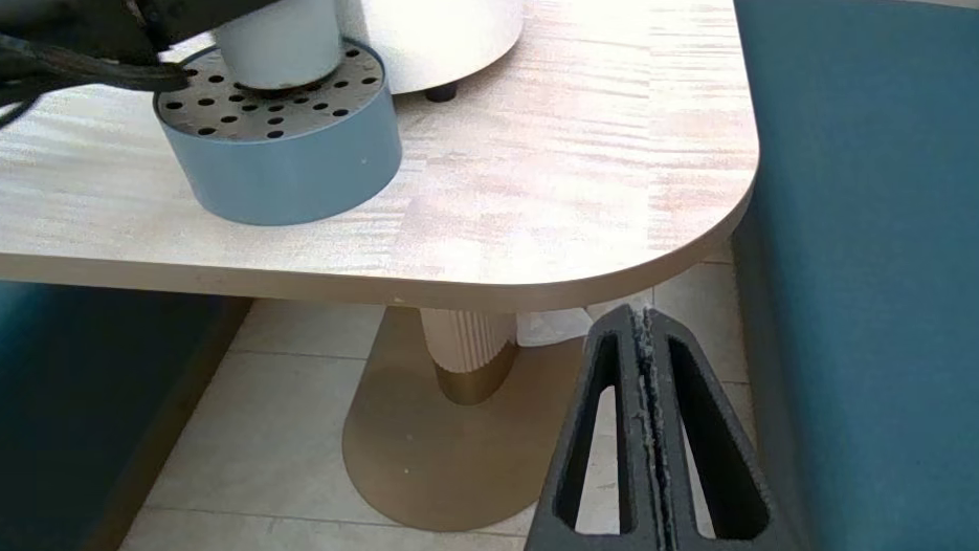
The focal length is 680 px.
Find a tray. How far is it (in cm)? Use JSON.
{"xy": [280, 170], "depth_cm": 34.0}
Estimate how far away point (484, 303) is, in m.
0.345
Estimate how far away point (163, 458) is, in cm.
109.6
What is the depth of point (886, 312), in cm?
75.8
